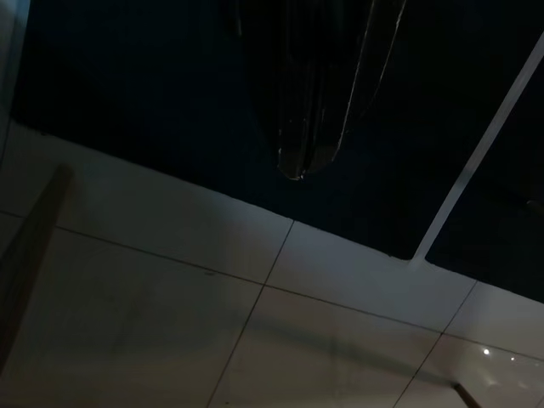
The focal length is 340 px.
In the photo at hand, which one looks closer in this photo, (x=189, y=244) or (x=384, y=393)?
(x=189, y=244)

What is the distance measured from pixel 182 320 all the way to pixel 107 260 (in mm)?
234

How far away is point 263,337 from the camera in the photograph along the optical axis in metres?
0.905

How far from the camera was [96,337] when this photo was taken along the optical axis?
2.759ft

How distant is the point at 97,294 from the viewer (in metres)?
0.808

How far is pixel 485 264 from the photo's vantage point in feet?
3.072

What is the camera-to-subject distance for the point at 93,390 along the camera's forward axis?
88.5 centimetres

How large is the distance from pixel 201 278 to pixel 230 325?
6.15 inches

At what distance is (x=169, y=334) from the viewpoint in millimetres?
864

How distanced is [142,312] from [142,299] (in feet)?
0.118

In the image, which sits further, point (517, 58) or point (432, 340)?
point (432, 340)

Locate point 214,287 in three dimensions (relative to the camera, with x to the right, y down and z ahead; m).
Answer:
(-0.143, 0.185, 0.837)

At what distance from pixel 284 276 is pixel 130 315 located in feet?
1.288

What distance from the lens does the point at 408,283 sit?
36.05 inches

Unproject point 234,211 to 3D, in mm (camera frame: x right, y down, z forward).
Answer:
(-87, -3, 772)

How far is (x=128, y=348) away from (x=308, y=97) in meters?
0.949

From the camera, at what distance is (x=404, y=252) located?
87.6cm

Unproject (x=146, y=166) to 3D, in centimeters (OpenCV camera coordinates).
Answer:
(-26.3, -9.7, 70.6)

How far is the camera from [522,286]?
99.2 cm

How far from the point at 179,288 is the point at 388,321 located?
1.898 feet
